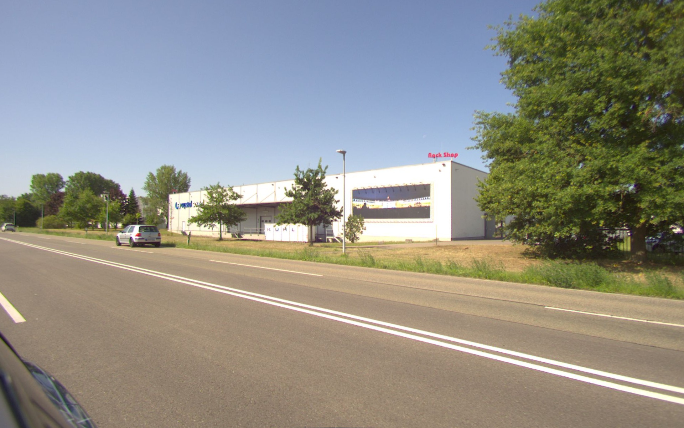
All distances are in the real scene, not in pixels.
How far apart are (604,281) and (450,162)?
1236 inches

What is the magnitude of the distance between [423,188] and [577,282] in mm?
32453

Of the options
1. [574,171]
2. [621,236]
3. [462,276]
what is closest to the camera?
[462,276]

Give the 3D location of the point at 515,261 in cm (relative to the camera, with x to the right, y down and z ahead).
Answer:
(865, 231, 1719)

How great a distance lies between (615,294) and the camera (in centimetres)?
807

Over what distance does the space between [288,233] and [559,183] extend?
3886cm

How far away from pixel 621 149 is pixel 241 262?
1455cm

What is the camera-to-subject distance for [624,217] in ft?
47.0

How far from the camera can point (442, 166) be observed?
3927 centimetres

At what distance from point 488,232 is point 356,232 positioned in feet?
59.6

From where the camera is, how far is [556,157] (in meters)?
14.1

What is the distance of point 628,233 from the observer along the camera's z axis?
58.8 ft

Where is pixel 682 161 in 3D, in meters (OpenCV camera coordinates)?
(11.08, -1.60, 11.41)

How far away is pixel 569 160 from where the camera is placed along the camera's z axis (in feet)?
43.5

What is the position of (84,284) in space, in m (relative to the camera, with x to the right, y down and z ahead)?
(-6.03, 1.65, 8.50)

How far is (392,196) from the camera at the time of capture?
143 ft

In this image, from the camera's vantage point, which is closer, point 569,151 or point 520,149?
point 569,151

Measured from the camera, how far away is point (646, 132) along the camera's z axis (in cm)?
1226

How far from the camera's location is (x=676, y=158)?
1187 centimetres

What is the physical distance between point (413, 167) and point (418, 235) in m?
7.81

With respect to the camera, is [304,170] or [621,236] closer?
[621,236]

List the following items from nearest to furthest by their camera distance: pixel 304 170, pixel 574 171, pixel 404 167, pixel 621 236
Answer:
pixel 574 171 < pixel 621 236 < pixel 304 170 < pixel 404 167

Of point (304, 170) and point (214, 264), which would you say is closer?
point (214, 264)
